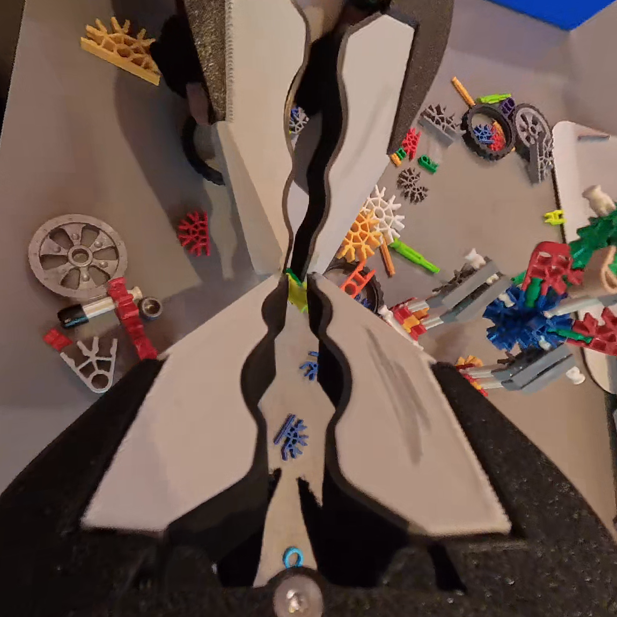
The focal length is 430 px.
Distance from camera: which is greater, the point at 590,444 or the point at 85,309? The point at 590,444
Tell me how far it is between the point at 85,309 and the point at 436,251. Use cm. Around 20.9 centimeters
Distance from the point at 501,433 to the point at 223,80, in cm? Around 12.1 centimeters
